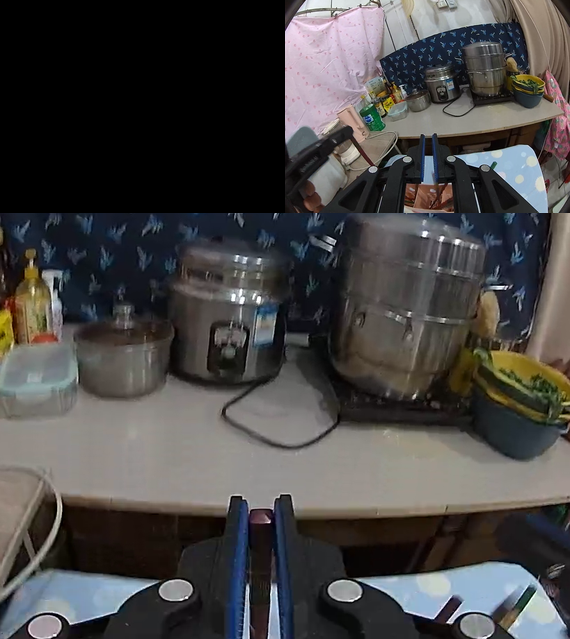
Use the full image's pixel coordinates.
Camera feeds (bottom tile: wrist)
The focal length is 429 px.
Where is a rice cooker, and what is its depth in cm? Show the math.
Location: (229, 320)
Edges: (221, 384), (232, 245)
Size in the image = √((232 - 221)² + (384 - 245)²) = 139 px
Actual size ≈ 25.9 cm
Depth = focal length · actual size / size in the image = 429 · 25.9 / 139 = 79.9 cm
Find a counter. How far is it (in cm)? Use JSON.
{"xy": [188, 451], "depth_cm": 64.3}
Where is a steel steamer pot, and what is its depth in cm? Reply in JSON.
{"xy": [413, 307], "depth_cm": 67.4}
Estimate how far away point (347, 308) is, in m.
0.747
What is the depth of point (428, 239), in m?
0.621
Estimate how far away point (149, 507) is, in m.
0.534
